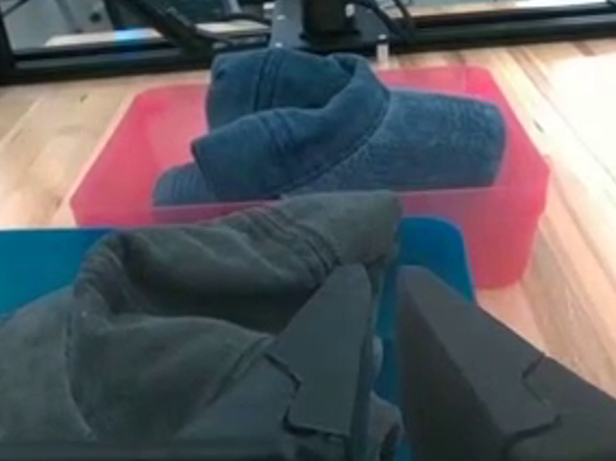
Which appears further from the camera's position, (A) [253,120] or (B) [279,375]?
(A) [253,120]

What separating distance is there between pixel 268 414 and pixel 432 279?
44 mm

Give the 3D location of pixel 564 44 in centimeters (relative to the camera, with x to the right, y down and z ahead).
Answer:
(27.5, -19.9, 73.2)

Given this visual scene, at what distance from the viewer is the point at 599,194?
0.471 m

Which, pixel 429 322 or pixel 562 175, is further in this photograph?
pixel 562 175

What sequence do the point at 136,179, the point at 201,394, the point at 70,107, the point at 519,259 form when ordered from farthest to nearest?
the point at 70,107
the point at 136,179
the point at 519,259
the point at 201,394

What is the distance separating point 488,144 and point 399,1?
46.2 centimetres

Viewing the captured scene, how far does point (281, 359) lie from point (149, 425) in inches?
6.22

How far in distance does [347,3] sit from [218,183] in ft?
1.400

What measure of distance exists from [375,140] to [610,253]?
0.516 feet

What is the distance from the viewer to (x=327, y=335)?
7.9 centimetres

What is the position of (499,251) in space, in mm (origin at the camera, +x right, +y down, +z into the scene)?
(100, 10, 367)

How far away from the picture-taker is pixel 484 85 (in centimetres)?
48.6

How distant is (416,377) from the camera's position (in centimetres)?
9.3

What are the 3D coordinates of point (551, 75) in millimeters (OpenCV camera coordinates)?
(235, -150, 663)

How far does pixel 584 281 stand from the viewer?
0.395 m

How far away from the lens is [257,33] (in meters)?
0.794

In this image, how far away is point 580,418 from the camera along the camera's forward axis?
6.3 cm

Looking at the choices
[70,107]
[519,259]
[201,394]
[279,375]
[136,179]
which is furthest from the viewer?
[70,107]

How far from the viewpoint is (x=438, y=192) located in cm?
35.1

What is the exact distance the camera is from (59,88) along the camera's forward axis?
0.743 meters

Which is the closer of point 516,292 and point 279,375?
point 279,375

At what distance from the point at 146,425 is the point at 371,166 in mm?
209
